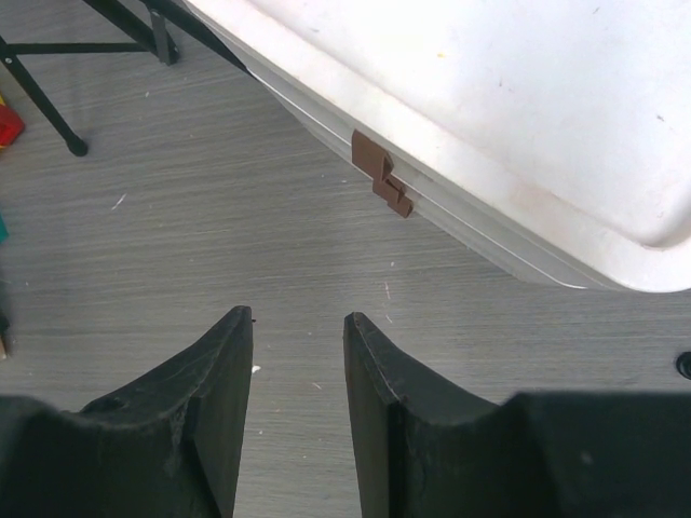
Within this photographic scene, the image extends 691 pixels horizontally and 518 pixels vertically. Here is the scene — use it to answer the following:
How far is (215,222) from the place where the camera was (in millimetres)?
476

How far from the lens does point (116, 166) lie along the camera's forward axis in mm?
503

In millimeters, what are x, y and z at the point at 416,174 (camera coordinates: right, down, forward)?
(34, -42, 235)

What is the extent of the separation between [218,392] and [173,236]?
43.3 centimetres

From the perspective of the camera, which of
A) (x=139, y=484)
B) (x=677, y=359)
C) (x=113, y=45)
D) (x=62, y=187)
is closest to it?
(x=139, y=484)

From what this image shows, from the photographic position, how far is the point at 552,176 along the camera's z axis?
18.2 centimetres

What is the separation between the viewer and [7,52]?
35.5 cm

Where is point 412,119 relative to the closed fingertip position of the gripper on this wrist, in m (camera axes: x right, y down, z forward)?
(0.042, -0.075, 0.038)

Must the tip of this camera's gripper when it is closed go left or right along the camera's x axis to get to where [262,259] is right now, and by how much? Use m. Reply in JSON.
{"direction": "left", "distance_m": 0.067}

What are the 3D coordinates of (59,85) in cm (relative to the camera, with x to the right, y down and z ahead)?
(-33.8, -20.5, 52.3)

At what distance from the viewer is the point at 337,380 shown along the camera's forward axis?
0.444 metres

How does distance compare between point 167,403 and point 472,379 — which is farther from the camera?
point 472,379

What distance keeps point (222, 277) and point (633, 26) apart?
15.24 inches

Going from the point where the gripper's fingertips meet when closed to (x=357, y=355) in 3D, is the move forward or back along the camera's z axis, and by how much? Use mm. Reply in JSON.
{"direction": "back", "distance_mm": 42}

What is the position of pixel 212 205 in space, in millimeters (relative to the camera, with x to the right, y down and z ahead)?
(-139, -56, 477)

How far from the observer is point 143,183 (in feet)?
1.625

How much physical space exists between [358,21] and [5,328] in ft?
1.823

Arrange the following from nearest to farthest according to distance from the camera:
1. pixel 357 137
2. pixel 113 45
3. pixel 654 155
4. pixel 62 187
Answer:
pixel 654 155 < pixel 357 137 < pixel 113 45 < pixel 62 187

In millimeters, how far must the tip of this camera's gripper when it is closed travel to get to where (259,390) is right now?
338

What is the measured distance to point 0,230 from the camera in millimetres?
524

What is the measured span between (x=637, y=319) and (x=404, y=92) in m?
0.315

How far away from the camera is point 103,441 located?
4.1 cm

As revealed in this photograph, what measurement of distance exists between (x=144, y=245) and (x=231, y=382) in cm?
44.0

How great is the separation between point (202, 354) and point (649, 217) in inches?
6.43

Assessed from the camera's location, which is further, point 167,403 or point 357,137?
point 357,137

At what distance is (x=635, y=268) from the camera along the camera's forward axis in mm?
169

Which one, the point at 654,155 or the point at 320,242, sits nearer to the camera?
the point at 654,155
